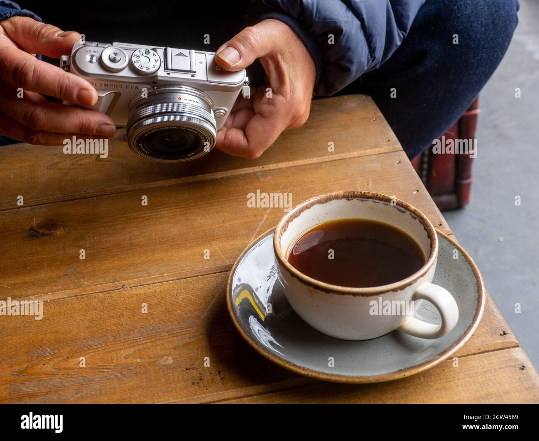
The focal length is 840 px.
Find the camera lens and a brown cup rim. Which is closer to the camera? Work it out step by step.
Camera lens: pixel (171, 124), depth ≈ 57.5 cm
Brown cup rim: pixel (354, 290), depth ≈ 44.8 cm
Compare the depths: 44.8 < 57.5
Answer: brown cup rim
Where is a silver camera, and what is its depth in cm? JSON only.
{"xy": [159, 95], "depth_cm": 57.4}
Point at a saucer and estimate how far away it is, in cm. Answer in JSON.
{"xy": [347, 355], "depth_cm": 47.6}
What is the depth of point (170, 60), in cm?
57.1
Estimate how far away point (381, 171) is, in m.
0.63
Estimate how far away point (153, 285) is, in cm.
55.0
